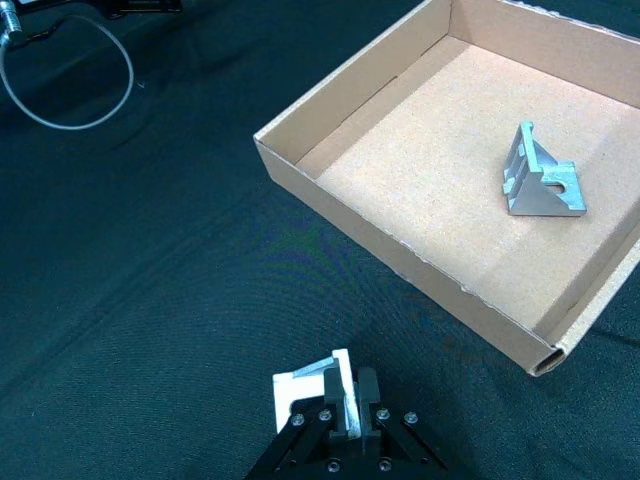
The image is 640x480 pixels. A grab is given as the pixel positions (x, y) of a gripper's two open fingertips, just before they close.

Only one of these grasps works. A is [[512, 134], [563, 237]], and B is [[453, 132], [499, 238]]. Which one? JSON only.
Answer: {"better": "A", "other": "slips"}

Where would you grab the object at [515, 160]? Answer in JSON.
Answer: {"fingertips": [[505, 133], [563, 240]]}

